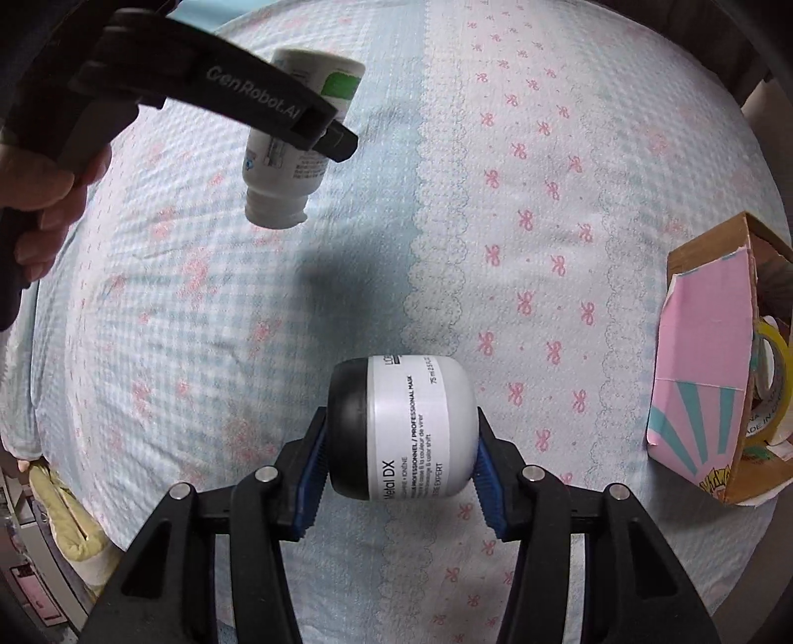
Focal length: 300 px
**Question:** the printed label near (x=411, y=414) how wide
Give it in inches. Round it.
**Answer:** 1 in

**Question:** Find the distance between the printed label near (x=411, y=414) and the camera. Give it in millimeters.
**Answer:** 89 mm

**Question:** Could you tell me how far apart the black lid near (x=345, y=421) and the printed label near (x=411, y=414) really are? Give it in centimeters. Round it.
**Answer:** 2 cm

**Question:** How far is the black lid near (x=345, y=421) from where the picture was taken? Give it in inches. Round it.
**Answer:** 4 in

